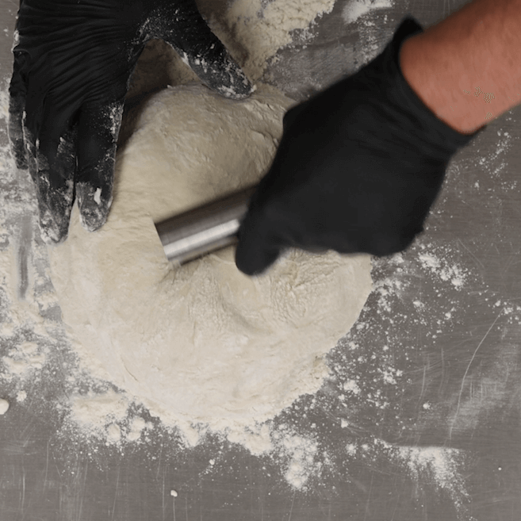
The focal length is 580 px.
- Check whether the dough located at (204, 299) lies at a greater depth than the black latex glove located at (350, 167). Format: JSON
- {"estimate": true}
- How much distance separates the camera from pixel (446, 264) (inches)? Format: JSON
- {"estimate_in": 18.6}
- Estimate depth: pixel (123, 36). Report lengths in inches. Format: JSON
- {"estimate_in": 15.8}
- Is pixel (404, 80) farther from the camera than pixel (465, 195), or is it the other way around? Format: JSON
- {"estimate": "pixel (465, 195)"}
- Could you tell me how far apart the dough located at (204, 299) and the black latex glove located at (350, 167) really are (inches)? Format: JSON
- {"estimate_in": 5.5}
